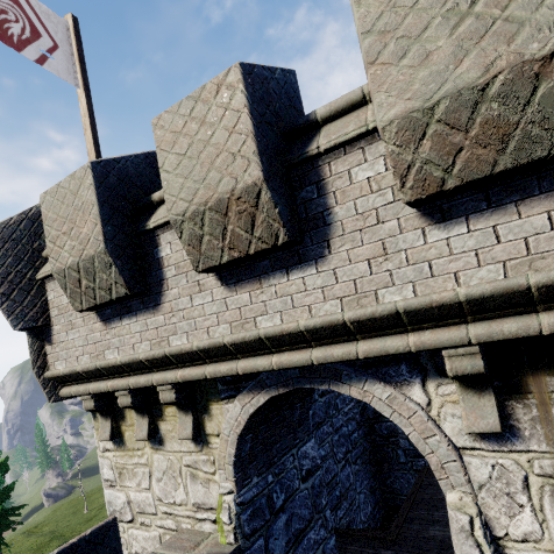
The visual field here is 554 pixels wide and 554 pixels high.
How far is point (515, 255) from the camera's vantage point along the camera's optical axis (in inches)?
111

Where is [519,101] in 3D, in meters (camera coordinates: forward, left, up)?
(2.46, -1.67, 1.20)

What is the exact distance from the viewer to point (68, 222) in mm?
5433

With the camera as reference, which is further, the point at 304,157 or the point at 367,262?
the point at 304,157

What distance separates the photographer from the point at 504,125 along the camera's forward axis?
8.35 feet

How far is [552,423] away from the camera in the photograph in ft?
9.99

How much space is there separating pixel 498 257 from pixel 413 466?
1097cm

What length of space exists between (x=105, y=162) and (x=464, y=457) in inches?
221

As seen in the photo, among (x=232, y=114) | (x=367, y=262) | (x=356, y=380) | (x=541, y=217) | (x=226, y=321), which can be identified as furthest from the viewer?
(x=226, y=321)

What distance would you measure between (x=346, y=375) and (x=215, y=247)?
2.02 meters

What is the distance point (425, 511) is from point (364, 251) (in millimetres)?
7667

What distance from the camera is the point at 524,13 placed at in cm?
236

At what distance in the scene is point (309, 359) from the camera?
3.97m

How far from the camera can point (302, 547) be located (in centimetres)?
586

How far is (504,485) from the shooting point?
3.26 metres

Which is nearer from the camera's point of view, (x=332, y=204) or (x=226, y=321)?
(x=332, y=204)

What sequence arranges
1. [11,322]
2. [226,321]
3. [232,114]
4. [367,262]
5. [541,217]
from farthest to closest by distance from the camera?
1. [11,322]
2. [226,321]
3. [232,114]
4. [367,262]
5. [541,217]

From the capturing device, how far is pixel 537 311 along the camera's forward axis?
2.84m

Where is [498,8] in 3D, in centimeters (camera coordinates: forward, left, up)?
(245, -150, 181)

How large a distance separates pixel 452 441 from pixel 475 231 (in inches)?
82.7

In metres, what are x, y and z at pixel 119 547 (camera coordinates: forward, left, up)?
(4.38, 1.80, -3.13)

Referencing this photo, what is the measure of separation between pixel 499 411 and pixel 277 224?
9.08ft

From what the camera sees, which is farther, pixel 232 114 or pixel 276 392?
pixel 276 392
